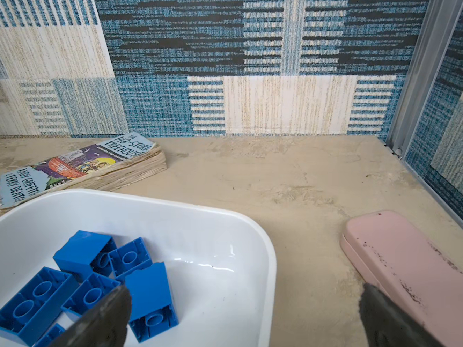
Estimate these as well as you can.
is the blue legos near (150, 292) on the gripper's right side
(Y/N)
Don't guess: give "NOT_FOUND" if it isn't shown.
N
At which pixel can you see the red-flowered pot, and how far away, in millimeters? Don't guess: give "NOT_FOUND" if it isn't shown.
NOT_FOUND
Point to the pink case. Don't guess: give "NOT_FOUND" if it isn't shown.
(440, 288)
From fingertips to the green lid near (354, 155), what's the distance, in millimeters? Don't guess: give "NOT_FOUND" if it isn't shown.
NOT_FOUND
Any white bin in view? (Y/N)
Y
